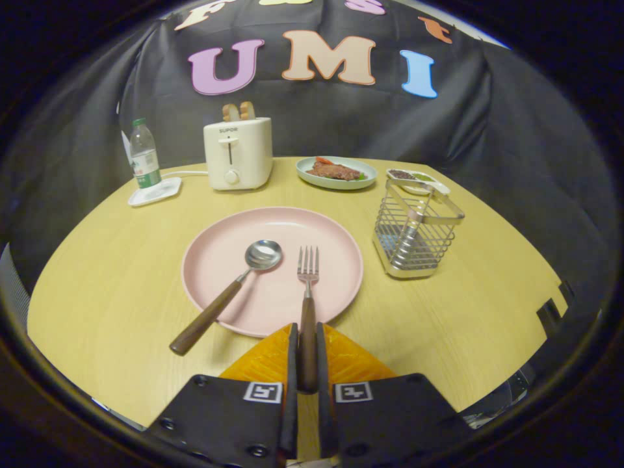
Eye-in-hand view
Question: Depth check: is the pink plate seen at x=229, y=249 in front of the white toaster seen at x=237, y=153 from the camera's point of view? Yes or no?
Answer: yes

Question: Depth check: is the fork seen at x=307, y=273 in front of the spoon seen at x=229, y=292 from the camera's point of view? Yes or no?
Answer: no

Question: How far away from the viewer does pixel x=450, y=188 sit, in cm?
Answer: Around 55.9 cm.

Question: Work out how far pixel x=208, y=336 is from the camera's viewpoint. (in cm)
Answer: Estimated at 16.3 cm.

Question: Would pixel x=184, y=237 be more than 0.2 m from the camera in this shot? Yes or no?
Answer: yes

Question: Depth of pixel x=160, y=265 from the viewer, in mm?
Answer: Its depth is about 236 mm.

